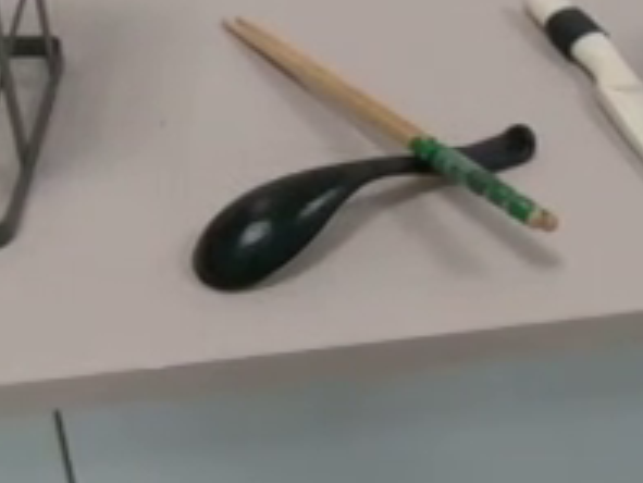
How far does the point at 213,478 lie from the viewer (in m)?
0.442

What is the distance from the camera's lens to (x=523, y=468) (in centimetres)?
47.8

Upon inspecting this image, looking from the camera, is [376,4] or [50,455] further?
[376,4]

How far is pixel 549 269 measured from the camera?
1.397 ft

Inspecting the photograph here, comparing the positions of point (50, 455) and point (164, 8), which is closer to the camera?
point (50, 455)

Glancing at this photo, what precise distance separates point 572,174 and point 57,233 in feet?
0.735

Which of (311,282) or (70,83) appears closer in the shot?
(311,282)

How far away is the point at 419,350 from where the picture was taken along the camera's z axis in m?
0.398

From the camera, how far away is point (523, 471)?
48.0 cm

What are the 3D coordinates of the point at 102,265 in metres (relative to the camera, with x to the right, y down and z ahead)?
(-0.087, 0.010, 0.421)

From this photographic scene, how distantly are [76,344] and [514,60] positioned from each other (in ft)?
0.916

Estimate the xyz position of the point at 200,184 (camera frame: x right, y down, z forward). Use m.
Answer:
(-0.053, -0.025, 0.464)

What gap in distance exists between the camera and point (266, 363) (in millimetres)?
388

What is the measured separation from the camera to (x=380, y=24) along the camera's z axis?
57.6 cm

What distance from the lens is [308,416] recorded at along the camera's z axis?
16.72 inches

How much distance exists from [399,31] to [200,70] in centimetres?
11.1

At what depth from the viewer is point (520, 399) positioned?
1.459 ft

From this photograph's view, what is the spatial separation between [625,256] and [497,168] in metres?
0.070

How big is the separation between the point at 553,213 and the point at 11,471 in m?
0.246

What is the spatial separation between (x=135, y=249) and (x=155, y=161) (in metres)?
0.061

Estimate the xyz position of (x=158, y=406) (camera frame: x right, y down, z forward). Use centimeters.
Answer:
(-6.3, 6.3, 40.6)
